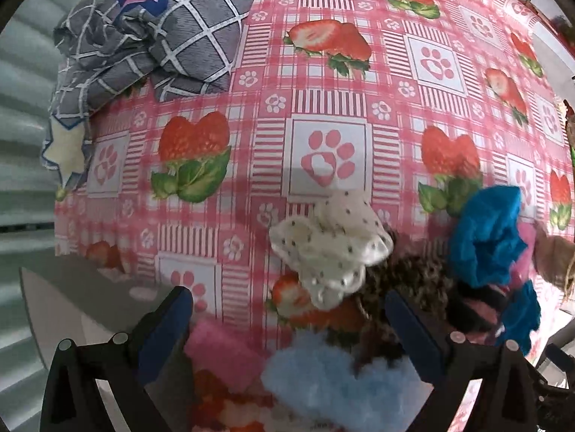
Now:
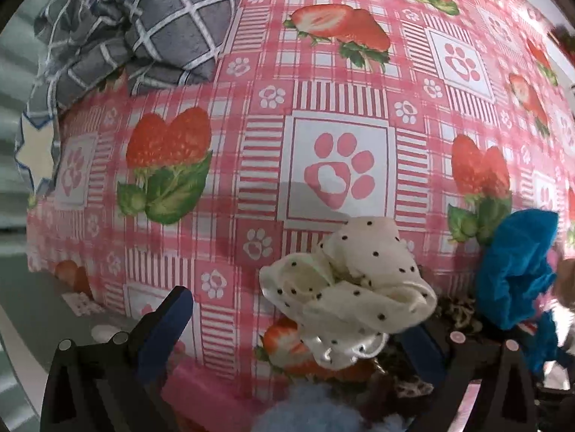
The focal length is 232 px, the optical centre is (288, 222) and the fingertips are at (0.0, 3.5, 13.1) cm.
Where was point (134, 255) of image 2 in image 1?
[166, 230]
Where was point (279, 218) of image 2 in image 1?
[283, 195]
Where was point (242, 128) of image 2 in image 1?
[253, 128]
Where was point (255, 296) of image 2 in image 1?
[266, 256]
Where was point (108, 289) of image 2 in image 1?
[140, 261]
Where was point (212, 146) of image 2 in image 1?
[231, 142]
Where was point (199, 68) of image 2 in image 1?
[217, 81]
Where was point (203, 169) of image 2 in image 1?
[224, 160]
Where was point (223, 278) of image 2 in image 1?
[241, 243]
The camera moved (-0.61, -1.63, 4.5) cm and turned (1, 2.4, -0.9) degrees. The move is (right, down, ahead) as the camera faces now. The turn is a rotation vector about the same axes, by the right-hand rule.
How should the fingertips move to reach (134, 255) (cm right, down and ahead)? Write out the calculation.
In image 1: (166, 230)
Lens distortion: too large to triangulate
Estimated depth ≈ 14.6 cm
Right of the camera ≈ -11.7 cm
Down from the camera ≈ 2.5 cm
From the fingertips = (right, down, depth) - fingertips = (-11.7, 2.5, 14.6) - (0.0, 3.5, 13.1) = (-11.7, -1.0, 1.5) cm
Would the fingertips close on that exact spot? no
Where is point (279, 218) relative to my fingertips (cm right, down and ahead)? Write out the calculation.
In image 1: (283, 195)
Lens distortion: small
Without the rotation = (283, 195) rotated by (-1, -2.4, 0.9) degrees = (274, 199)
Disparity in y = 199 - 218 = -19 px
Pixels from centre = 199 - 222 = -23 px
Depth = (focal length · move down - pixels from centre · move ahead) / disparity = (232 · (-1.63) - (-23) · 4.5) / (-19) = (-378.16 - (-103.5)) / (-19) = -274.66 / (-19) = 14.5 cm
Right of the camera = (x - centre x) · depth / focal length = (279 - 288) · 14.5 / 232 = -0.6 cm
Down from the camera = (y - centre y) · depth / focal length = (218 - 222) · 14.5 / 232 = -0.2 cm
From the fingertips = (right, down, depth) - fingertips = (-0.6, -0.2, 14.5) - (0.0, 3.5, 13.1) = (-0.6, -3.7, 1.4) cm
Would the fingertips close on that exact spot? no
